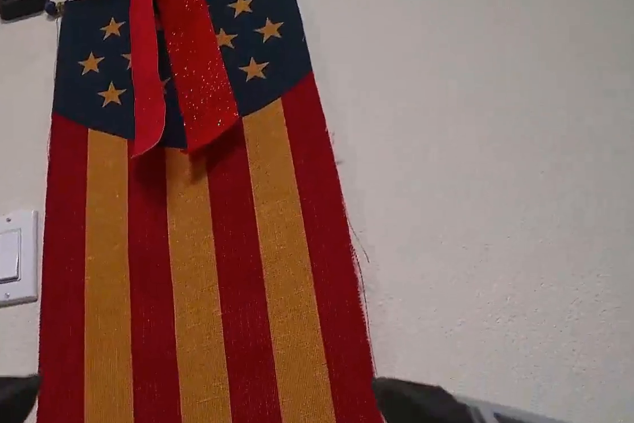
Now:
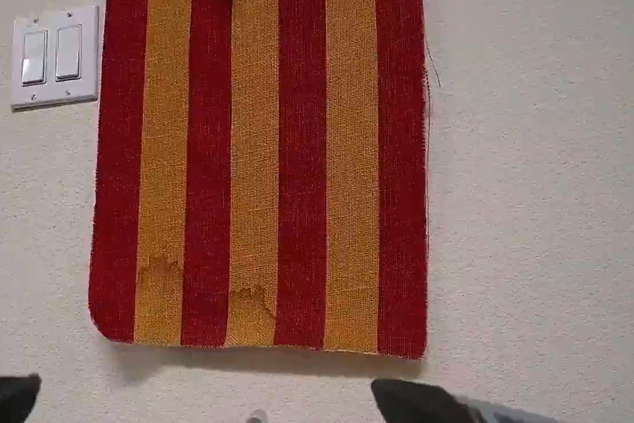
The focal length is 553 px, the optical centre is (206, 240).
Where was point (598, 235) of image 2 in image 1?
[544, 383]
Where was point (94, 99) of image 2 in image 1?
[34, 300]
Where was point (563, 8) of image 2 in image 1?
[466, 181]
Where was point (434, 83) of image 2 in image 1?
[362, 261]
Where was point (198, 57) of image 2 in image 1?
[137, 254]
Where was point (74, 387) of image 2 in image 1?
out of view
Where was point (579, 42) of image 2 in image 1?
[487, 209]
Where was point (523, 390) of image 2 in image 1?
out of view
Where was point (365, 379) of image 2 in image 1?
out of view
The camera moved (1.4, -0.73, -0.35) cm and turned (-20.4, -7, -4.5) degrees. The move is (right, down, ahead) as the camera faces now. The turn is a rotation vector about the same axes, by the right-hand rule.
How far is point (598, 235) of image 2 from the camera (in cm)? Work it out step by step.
Same point in image 1: (544, 383)
Lens distortion: too large to triangulate
Depth by eye: about 48.2 cm
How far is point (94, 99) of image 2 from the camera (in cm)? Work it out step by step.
Same point in image 1: (34, 300)
Lens distortion: small
With the camera's turn undone = (34, 300) rotated by (20.4, 7, 4.5) degrees = (106, 90)
Parallax in x = 106 - 94 = 12 px
Pixels from centre = 106 - 206 = -100 px
Depth = (focal length * move right - pixels from centre * move ahead) / parallax = (553 * 1.4 - (-100) * (-0.35)) / 12 = (774.2 - 35) / 12 = 739.2 / 12 = 61.6 cm
